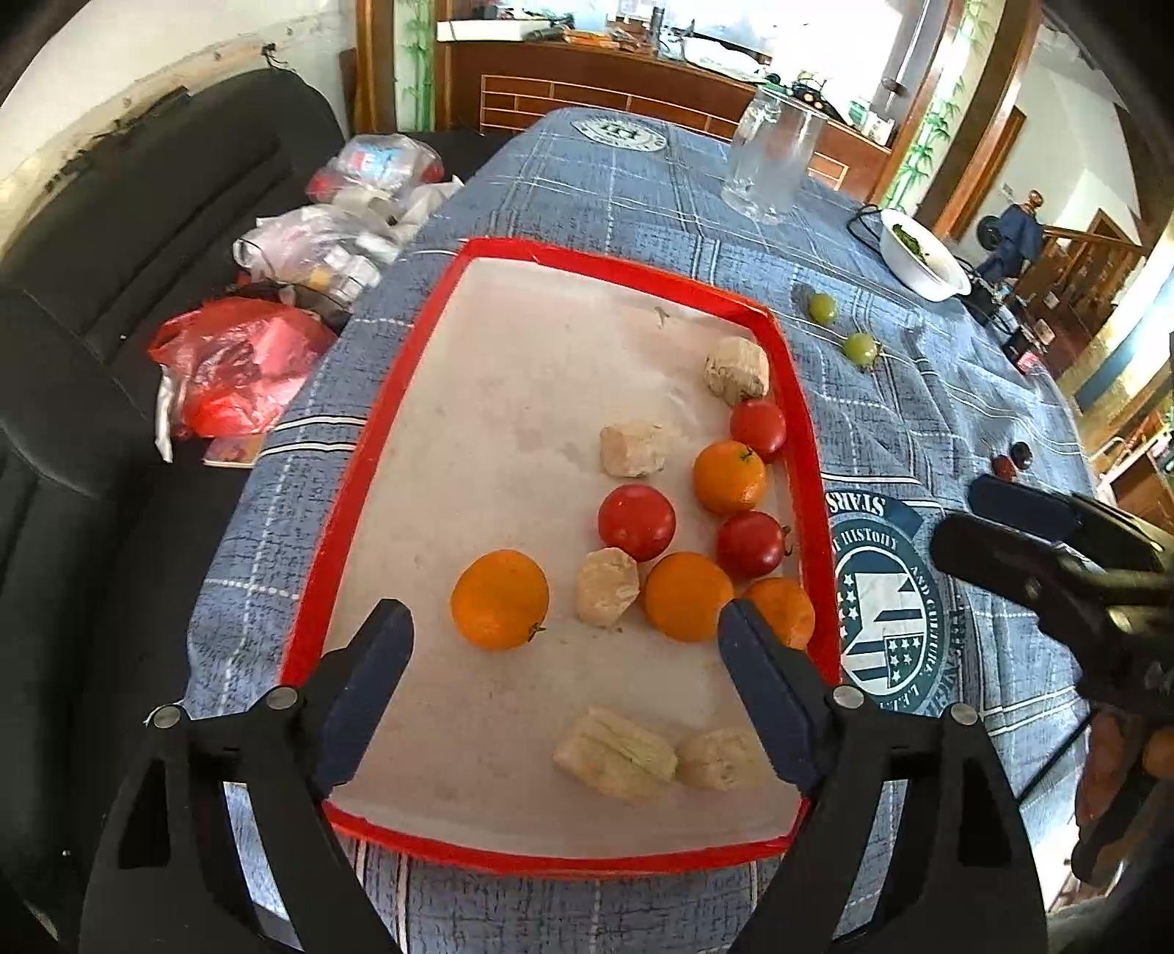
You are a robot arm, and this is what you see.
camera frame: the location of the orange at x=500, y=600 relative to the red-rimmed tray at x=345, y=507, as left/right, up/down, forward/back distances? 6.2 centimetres right; 2.9 centimetres down; 1.4 centimetres back
Would the orange at x=500, y=600 be too wide to fit between fingers spread 2 centimetres apart? (Y/N) Y
